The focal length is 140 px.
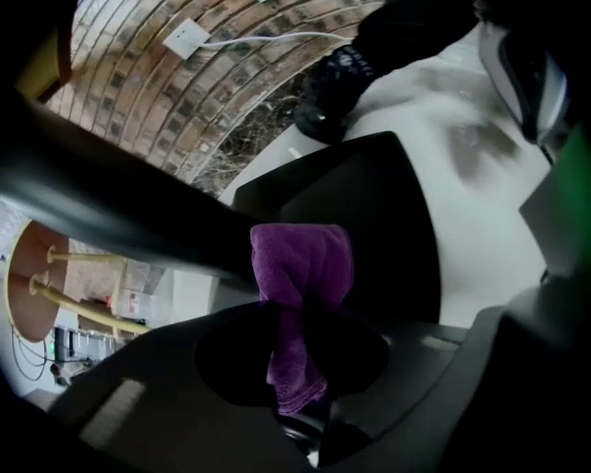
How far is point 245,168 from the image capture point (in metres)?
0.456

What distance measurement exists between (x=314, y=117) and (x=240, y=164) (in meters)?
0.331

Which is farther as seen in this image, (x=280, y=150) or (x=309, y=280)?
(x=280, y=150)

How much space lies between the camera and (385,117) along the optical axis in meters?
0.199

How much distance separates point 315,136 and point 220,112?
1.039ft

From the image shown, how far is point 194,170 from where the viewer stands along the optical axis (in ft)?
1.328

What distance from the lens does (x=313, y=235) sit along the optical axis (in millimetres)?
113

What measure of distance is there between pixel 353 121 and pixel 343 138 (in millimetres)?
64

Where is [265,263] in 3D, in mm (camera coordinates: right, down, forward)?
(-20, 22, 102)

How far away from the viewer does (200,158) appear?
0.384 meters

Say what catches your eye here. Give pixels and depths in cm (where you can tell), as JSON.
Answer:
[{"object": "white socket", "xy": [188, 38]}, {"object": "plate", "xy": [369, 212], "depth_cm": 14.6}, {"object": "leg", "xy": [120, 212]}, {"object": "folded purple terry cloth", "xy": [300, 269], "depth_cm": 10.5}, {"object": "red brick wall", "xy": [212, 92]}]

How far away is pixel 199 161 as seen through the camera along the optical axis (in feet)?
1.279

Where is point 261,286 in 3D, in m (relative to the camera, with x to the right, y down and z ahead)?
(-0.023, 0.040, 0.101)

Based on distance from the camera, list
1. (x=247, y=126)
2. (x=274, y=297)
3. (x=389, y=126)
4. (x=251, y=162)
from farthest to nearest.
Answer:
(x=251, y=162) → (x=247, y=126) → (x=389, y=126) → (x=274, y=297)

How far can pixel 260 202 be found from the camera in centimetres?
26.1

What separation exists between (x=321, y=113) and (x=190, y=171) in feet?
1.513

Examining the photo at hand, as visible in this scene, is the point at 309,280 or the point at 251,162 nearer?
the point at 309,280

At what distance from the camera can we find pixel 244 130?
358 millimetres
